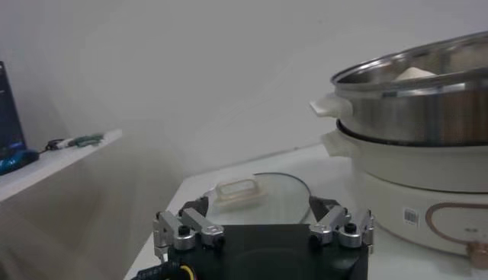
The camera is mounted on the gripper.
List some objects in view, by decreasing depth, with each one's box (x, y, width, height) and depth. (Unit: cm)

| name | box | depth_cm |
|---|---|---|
| black monitor | [0, 62, 27, 97] | 65.0 |
| blue computer mouse | [0, 150, 39, 25] | 50.1 |
| white electric steamer pot | [310, 32, 178, 237] | 25.7 |
| stainless steel steamer basket | [311, 32, 177, 114] | 23.1 |

